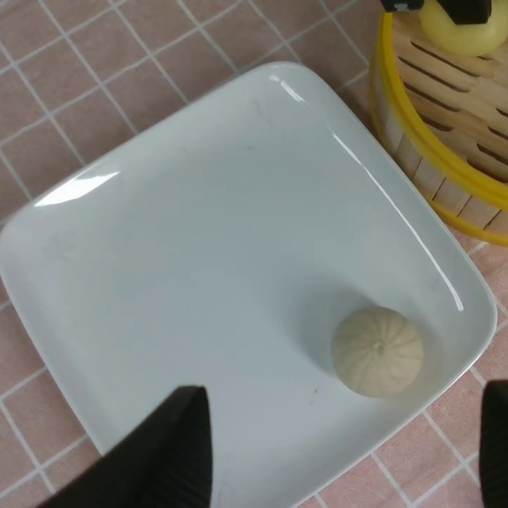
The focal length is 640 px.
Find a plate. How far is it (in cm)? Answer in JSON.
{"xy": [192, 262], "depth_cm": 41.3}
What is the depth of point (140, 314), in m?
0.40
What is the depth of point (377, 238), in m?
0.42
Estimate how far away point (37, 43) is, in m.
0.46
